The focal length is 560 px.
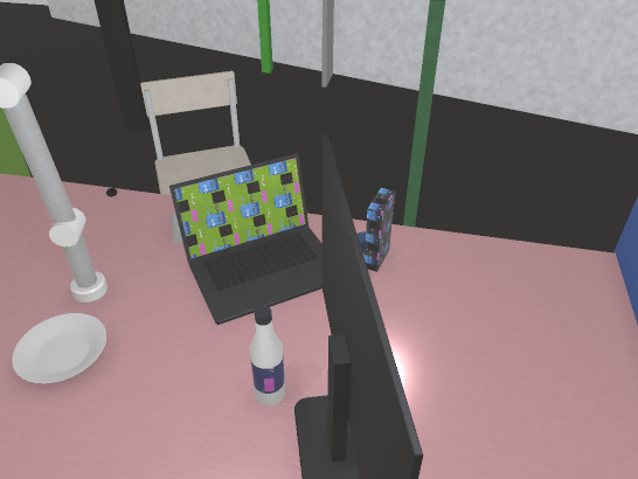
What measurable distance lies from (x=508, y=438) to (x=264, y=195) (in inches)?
30.70

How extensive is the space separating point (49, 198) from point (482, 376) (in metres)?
0.948

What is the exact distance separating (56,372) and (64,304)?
0.659 ft

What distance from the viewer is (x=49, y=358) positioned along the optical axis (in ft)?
3.841

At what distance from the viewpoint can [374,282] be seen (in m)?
1.353

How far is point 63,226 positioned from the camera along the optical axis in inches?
45.64

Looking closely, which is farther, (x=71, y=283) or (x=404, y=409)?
(x=71, y=283)

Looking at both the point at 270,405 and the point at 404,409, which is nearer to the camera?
the point at 404,409

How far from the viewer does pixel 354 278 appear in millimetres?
731

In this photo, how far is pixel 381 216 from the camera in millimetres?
1271

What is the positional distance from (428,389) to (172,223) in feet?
2.606

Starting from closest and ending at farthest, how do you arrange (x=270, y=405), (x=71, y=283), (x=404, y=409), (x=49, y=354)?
(x=404, y=409) < (x=270, y=405) < (x=49, y=354) < (x=71, y=283)

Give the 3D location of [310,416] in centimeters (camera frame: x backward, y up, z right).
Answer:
(-105.9, -33.3, -1.6)

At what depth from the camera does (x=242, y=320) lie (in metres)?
1.257

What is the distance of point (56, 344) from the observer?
47.22 inches

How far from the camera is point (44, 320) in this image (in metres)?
1.224

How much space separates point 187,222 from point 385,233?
1.570 feet

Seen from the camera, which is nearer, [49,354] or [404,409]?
[404,409]

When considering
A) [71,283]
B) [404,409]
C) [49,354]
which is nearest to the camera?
[404,409]

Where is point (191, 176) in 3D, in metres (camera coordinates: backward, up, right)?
(-2.582, 0.291, -0.595)

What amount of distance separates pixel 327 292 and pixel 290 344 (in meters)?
0.207

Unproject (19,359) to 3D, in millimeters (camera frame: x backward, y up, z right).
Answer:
(-1150, -246, -616)

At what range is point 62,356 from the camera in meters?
1.173
